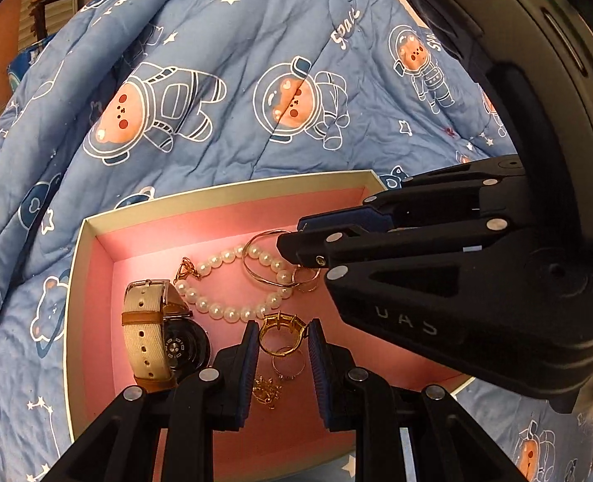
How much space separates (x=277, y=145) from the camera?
21.6 centimetres

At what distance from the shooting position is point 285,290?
0.16 m

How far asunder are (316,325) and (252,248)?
0.249 ft

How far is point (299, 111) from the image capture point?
8.30 inches

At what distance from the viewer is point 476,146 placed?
1.105ft

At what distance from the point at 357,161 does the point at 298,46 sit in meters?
0.13

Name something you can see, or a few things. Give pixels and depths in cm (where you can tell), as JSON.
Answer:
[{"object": "pink-lined box", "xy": [90, 297], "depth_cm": 10.8}, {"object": "gold ring", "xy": [280, 333]}]

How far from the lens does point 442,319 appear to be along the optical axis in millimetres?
44

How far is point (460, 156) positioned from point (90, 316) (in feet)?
1.49

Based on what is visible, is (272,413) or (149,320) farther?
(272,413)

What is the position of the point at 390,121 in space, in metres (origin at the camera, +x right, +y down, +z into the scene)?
(0.116, -0.148, 0.274)

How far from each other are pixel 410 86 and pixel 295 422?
0.37 m

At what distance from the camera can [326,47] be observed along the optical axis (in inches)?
7.61

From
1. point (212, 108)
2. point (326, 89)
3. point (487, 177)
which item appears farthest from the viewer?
point (326, 89)

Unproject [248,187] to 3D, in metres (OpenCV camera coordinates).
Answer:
(-0.029, -0.033, 0.152)

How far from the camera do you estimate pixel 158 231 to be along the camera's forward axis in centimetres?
15.0

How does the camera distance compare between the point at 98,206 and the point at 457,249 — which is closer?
the point at 457,249

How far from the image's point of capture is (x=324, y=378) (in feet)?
0.25
